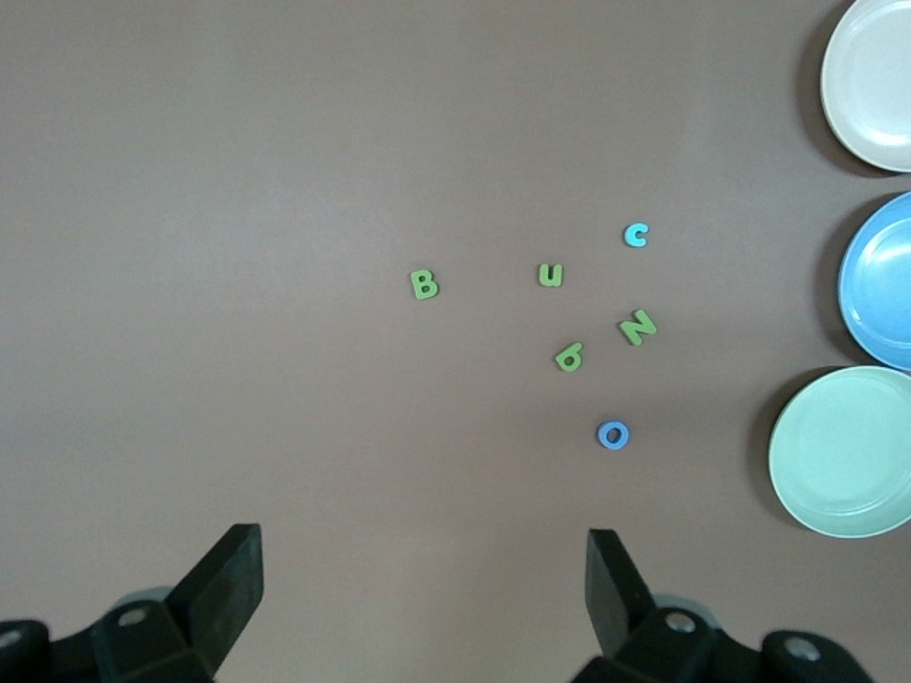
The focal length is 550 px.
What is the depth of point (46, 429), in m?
0.639
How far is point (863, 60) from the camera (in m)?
0.572
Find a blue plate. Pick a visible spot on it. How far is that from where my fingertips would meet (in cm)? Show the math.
Where the fingertips would meet: at (425, 556), depth ≈ 16.4 cm
Blue plate: at (874, 281), depth ≈ 59.9 cm
Ahead = object depth − fingertip depth = 59.9 − 16.4 = 43.5 cm
Right of the fingertips ≈ 46.5 cm
Down from the fingertips ≈ -13.5 cm
Distance = √(ahead² + right² + down²) = √(43.5² + 46.5² + (-13.5)²) = 65.1 cm
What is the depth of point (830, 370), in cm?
62.1
